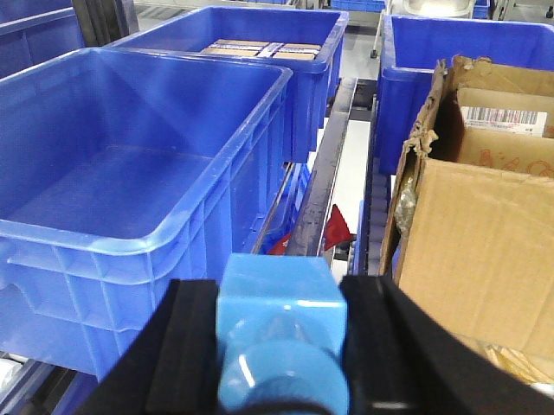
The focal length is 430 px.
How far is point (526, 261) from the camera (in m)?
0.300
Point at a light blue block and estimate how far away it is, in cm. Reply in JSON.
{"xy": [282, 333], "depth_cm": 9.1}
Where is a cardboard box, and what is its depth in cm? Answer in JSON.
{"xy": [485, 217], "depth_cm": 29.5}
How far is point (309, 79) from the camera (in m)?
0.603
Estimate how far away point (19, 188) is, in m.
0.526
